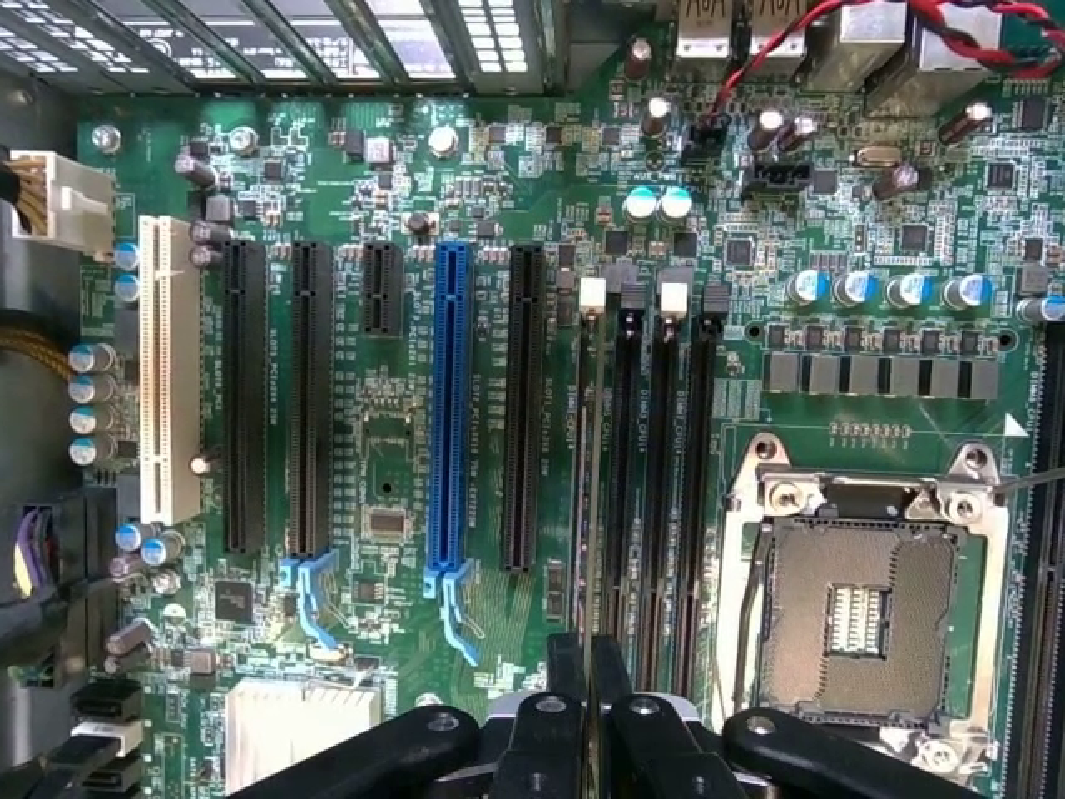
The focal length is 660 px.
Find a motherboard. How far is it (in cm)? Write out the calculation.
Location: (486, 375)
Endpoints: (83, 426), (1039, 424)
Apparent span = √((1039 − 83)² + (426 − 424)²) = 956 px
True span ≈ 26.9 cm
Distance = focal length × true span / apparent span = 660 × 26.9 / 956 = 18.6 cm
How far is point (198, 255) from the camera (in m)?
0.181
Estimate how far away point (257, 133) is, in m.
0.188
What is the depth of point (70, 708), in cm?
19.8
